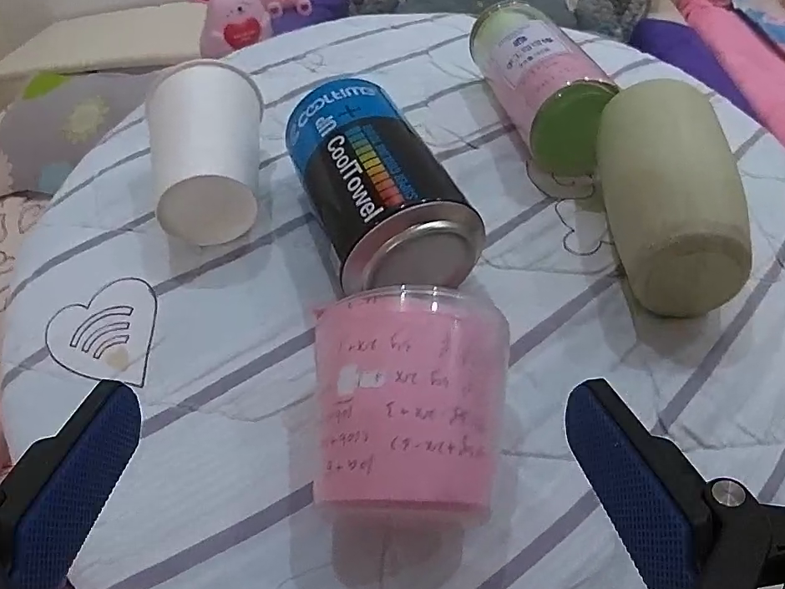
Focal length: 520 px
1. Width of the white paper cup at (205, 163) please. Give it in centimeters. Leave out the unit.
5.8
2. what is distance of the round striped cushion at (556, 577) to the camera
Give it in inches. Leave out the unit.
5.3
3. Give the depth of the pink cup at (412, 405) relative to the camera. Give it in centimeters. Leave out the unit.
13.8
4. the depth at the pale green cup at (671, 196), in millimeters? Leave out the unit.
187
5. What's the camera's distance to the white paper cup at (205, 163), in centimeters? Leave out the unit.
23.6
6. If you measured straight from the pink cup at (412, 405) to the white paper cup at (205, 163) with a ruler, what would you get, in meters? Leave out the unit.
0.154
